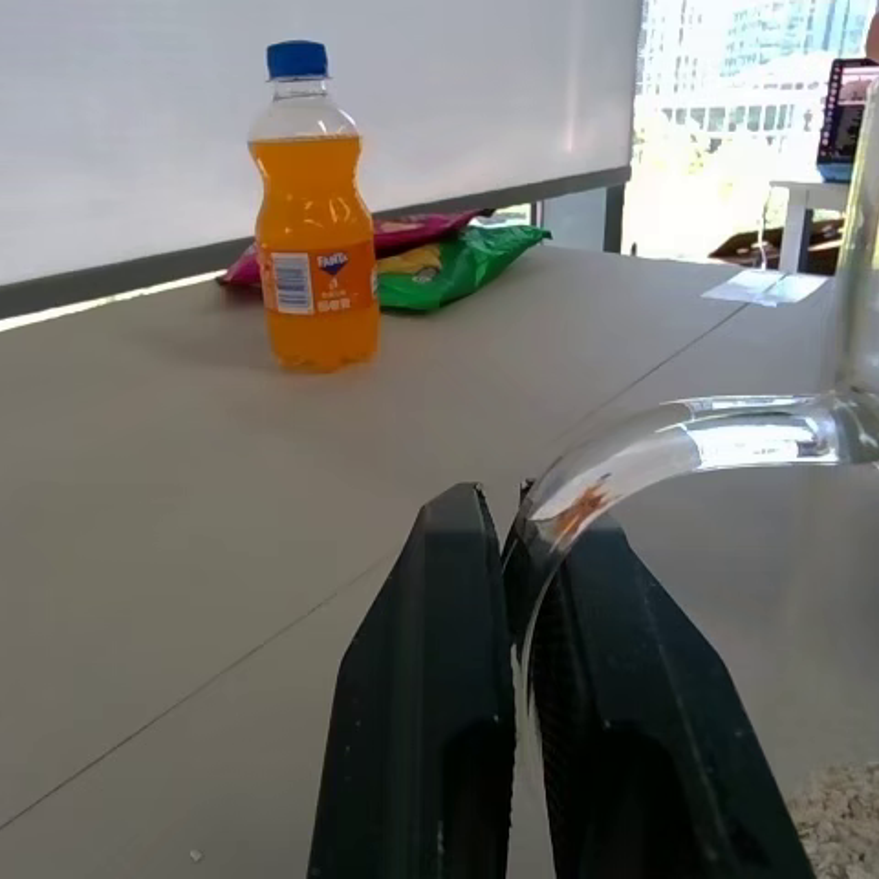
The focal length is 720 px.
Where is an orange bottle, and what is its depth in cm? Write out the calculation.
Pixel: (317, 255)
Opposite edges: (300, 41), (325, 371)
Size in the image = √((325 − 300)² + (371 − 41)²) = 331 px
Actual size ≈ 16.9 cm
Distance from the camera = focal length × actual size ÷ size in the image = 720 × 16.9 ÷ 331 = 36.8 cm
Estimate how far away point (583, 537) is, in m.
0.076
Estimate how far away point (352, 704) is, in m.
0.064
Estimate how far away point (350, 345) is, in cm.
40.8
